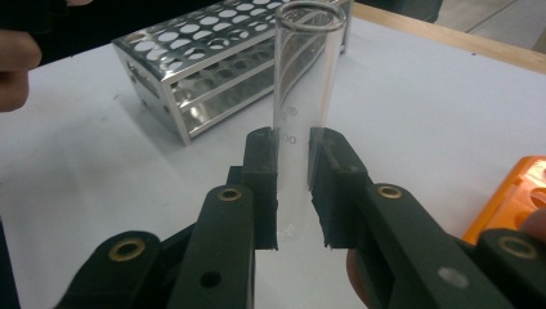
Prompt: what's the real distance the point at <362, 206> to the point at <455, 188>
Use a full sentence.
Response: The direct distance between the point at <362, 206> and the point at <455, 188> works out to 18.4 cm.

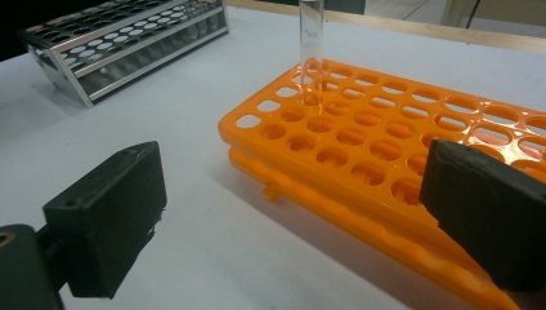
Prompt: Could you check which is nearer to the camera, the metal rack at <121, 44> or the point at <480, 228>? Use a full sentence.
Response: Between the metal rack at <121, 44> and the point at <480, 228>, the one closer to the camera is the point at <480, 228>.

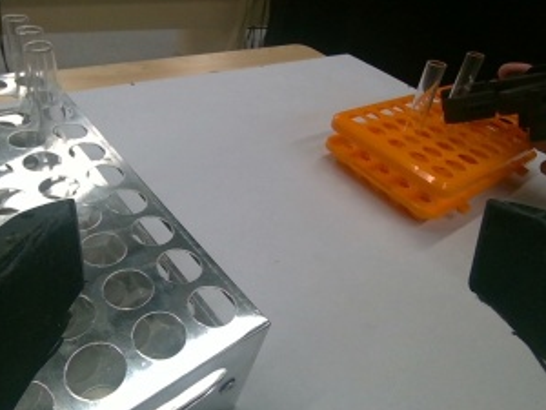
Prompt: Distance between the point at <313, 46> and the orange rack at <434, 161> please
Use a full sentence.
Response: The distance separating the point at <313, 46> and the orange rack at <434, 161> is roughly 129.7 cm.

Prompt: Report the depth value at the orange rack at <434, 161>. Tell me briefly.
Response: The orange rack at <434, 161> sits 34.3 cm from the camera.

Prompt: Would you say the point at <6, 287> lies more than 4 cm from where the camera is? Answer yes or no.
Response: yes

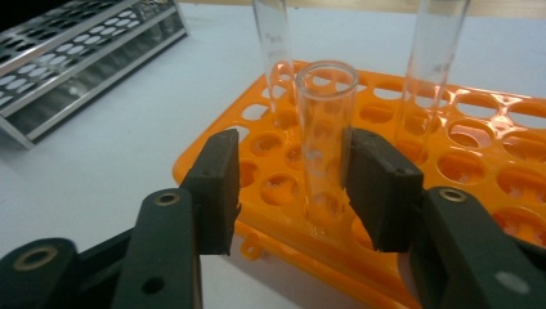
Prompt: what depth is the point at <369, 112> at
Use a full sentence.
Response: Seen from the camera, the point at <369, 112> lies at a depth of 15.9 cm.

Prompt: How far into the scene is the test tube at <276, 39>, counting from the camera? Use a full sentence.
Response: The camera sees the test tube at <276, 39> at a depth of 13.6 cm.

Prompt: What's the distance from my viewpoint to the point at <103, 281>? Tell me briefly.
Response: The depth of the point at <103, 281> is 6.1 cm.

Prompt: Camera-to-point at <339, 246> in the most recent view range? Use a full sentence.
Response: Measured from the camera, the point at <339, 246> in the most recent view is 10.8 cm away.

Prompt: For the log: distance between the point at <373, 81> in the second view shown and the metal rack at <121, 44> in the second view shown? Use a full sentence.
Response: The segment joining the point at <373, 81> in the second view shown and the metal rack at <121, 44> in the second view shown has a length of 29.9 cm.

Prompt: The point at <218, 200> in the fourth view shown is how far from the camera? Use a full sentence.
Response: The range from the camera to the point at <218, 200> in the fourth view shown is 7.7 cm.

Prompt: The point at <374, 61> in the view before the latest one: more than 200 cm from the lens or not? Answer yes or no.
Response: no

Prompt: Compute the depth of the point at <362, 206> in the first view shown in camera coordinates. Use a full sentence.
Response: Along the camera's viewing axis, the point at <362, 206> in the first view shown is 7.6 cm out.

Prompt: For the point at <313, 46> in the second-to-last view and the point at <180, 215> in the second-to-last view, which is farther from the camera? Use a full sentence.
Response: Ranking the point at <313, 46> in the second-to-last view and the point at <180, 215> in the second-to-last view by depth, the farther comes out as the point at <313, 46> in the second-to-last view.

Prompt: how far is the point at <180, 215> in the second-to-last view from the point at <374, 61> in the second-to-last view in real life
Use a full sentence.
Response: A string stretched from the point at <374, 61> in the second-to-last view to the point at <180, 215> in the second-to-last view would measure 124.3 cm.

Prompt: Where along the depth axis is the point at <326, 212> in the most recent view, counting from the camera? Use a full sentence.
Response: The photo places the point at <326, 212> in the most recent view at a depth of 11.5 cm.

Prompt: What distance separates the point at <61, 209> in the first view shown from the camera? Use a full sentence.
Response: The point at <61, 209> in the first view shown sits 22.5 cm from the camera.

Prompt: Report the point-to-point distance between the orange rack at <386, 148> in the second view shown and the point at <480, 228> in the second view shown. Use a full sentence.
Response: The actual distance between the orange rack at <386, 148> in the second view shown and the point at <480, 228> in the second view shown is close to 9.8 cm.

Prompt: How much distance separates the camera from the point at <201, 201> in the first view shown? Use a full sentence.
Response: The depth of the point at <201, 201> in the first view shown is 22.2 cm.

